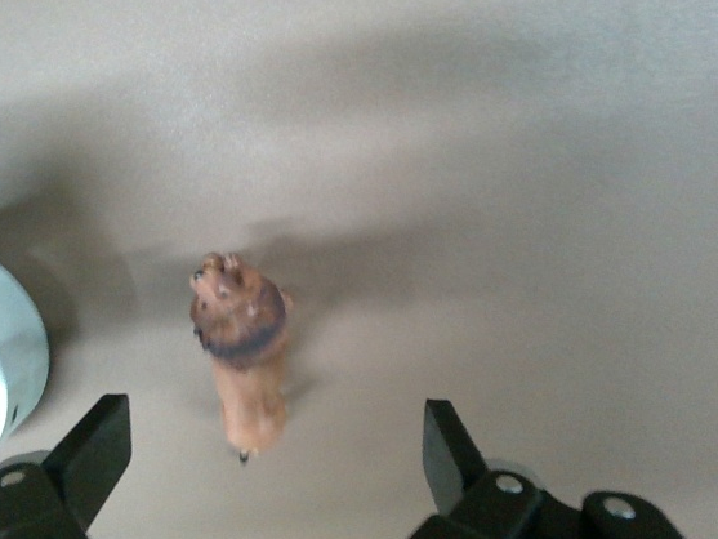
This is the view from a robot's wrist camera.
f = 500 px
fingers to the lion statue at pixel 239,365 how far
(in m) -> 0.029 m
